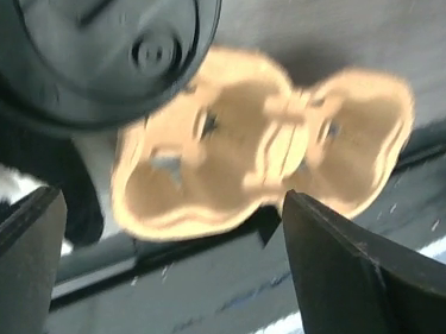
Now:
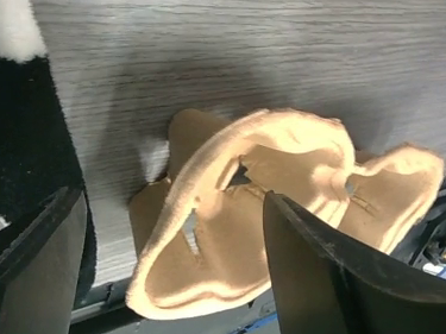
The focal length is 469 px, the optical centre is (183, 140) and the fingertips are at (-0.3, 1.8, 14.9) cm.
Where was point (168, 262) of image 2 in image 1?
[149, 190]
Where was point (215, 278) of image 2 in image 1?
[197, 203]
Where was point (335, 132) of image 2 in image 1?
[262, 61]
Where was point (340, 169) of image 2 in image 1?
[283, 96]
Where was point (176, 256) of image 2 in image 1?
[160, 189]
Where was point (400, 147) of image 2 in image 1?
[343, 72]
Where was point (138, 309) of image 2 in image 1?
[126, 226]
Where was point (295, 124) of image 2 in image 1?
[224, 58]
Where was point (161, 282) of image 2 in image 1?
[144, 205]
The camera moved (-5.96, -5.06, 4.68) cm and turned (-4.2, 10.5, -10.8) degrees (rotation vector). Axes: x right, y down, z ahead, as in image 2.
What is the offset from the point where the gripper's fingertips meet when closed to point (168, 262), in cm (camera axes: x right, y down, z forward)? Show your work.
In image 1: (149, 190)
Lens distortion: small
Corrected for the turn = (149, 190) rotated by (4.2, -10.5, 10.8) degrees = (55, 141)
Disparity in y = 141 - 262 = -121 px
Pixels from centre = 141 - 140 = 1 px
Depth = (focal length * move down - pixels from centre * move ahead) / disparity = (469 * (-5.06) - 1 * 4.68) / (-121) = (-2373.14 - 4.68) / (-121) = -2377.82 / (-121) = 19.7 cm
Right of the camera = (x - centre x) * depth / focal length = (168 - 183) * 19.7 / 469 = -0.6 cm
Down from the camera = (y - centre y) * depth / focal length = (262 - 140) * 19.7 / 469 = 5.1 cm
Offset = (right, down, depth) - fingertips = (-0.6, 5.1, 19.7) - (-0.3, 1.8, 14.9) = (-0.3, 3.3, 4.8) cm
Would the fingertips close on that exact spot? no
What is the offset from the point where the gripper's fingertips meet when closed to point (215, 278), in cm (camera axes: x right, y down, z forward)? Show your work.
In image 1: (197, 203)
Lens distortion: small
Corrected for the turn = (197, 203) rotated by (4.2, -10.5, 10.8) degrees = (102, 162)
Disparity in y = 162 - 278 = -116 px
Pixels from centre = 162 - 140 = 22 px
Depth = (focal length * move down - pixels from centre * move ahead) / disparity = (469 * (-5.06) - 22 * 4.68) / (-116) = (-2373.14 - 102.96) / (-116) = -2476.1 / (-116) = 21.3 cm
Right of the camera = (x - centre x) * depth / focal length = (215 - 183) * 21.3 / 469 = 1.5 cm
Down from the camera = (y - centre y) * depth / focal length = (278 - 140) * 21.3 / 469 = 6.3 cm
Offset = (right, down, depth) - fingertips = (1.5, 6.3, 21.3) - (-0.3, 1.8, 14.9) = (1.8, 4.5, 6.4) cm
Would the fingertips close on that exact spot? no
